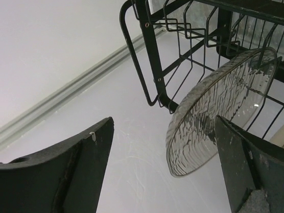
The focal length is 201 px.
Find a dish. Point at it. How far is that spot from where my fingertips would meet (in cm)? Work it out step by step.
Where the fingertips would meet: at (164, 119), depth: about 14.9 cm
Dish: at (224, 99), depth: about 21.3 cm
Ahead = object depth - fingertip depth = 21.3 - 14.9 = 6.4 cm
Right of the fingertips: about 6.4 cm
Down from the fingertips: about -1.3 cm
Distance = sqrt(ahead^2 + right^2 + down^2) = sqrt(6.4^2 + 6.4^2 + (-1.3)^2) = 9.1 cm
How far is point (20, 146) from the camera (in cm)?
45.1
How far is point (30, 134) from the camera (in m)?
0.469
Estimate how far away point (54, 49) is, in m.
0.461
